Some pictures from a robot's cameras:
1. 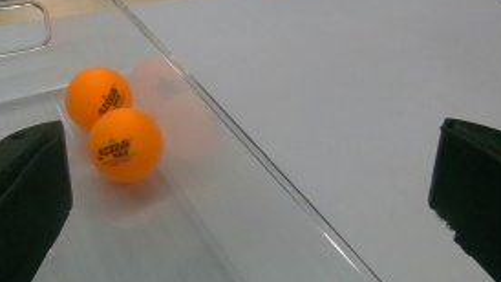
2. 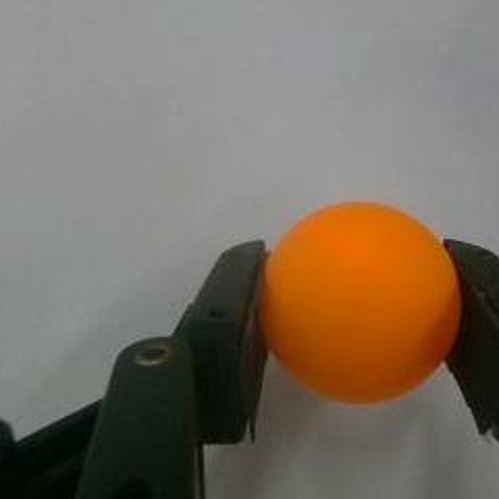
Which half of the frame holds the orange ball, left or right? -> Right
